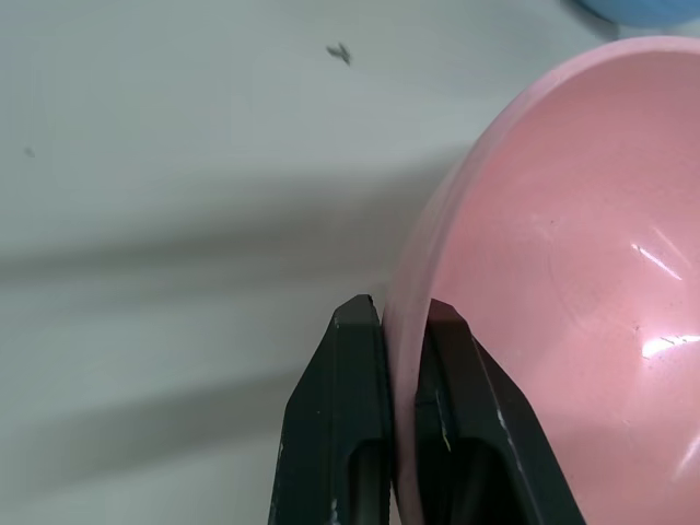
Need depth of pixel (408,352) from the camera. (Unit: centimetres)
6.7 cm.
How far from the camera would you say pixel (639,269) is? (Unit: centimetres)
13.5 cm.
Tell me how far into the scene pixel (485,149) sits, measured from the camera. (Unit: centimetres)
6.7 cm.
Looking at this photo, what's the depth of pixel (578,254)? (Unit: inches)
5.0 in.
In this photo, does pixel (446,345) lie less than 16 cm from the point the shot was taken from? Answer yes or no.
Yes.
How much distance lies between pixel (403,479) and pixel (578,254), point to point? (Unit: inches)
3.7 in.
